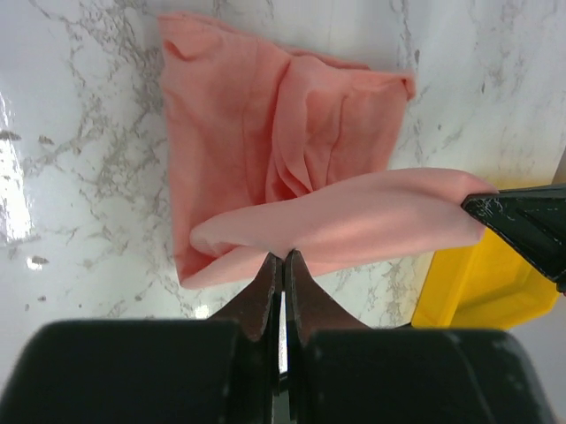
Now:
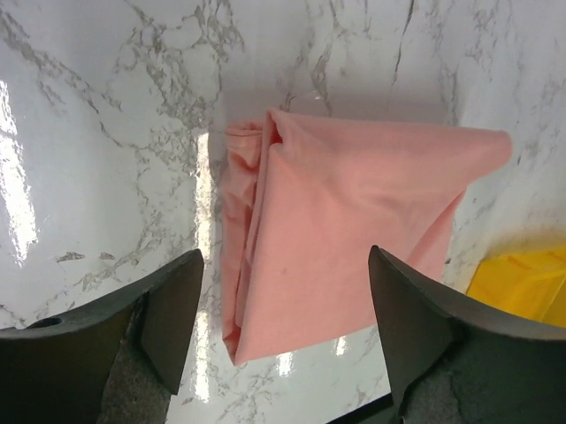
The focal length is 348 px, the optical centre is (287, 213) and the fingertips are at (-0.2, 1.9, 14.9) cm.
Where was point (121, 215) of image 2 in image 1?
[58, 96]
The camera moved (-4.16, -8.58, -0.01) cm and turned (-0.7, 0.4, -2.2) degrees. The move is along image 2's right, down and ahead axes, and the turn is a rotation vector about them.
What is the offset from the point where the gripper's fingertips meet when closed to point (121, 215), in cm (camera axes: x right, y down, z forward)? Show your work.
Match in image 1: (58, 96)
Lens distortion: small
Corrected for the turn = (58, 96) rotated by (0.7, -0.4, 2.2) degrees = (58, 82)
Disparity in y = 82 - 215 = -133 px
Pixels from centre = 82 - 213 = -131 px
Depth = (focal length * move down - pixels from centre * move ahead) / disparity = (348 * (-8.58) - (-131) * (-0.01)) / (-133) = (-2985.84 - 1.31) / (-133) = -2987.15 / (-133) = 22.5 cm
Right of the camera = (x - centre x) * depth / focal length = (121 - 287) * 22.5 / 348 = -10.7 cm
Down from the camera = (y - centre y) * depth / focal length = (215 - 213) * 22.5 / 348 = 0.1 cm
Offset = (right, down, depth) - fingertips = (-10.7, 0.1, 22.5) - (-0.2, 1.9, 14.9) = (-10.5, -1.8, 7.6) cm
Between the fingers? no
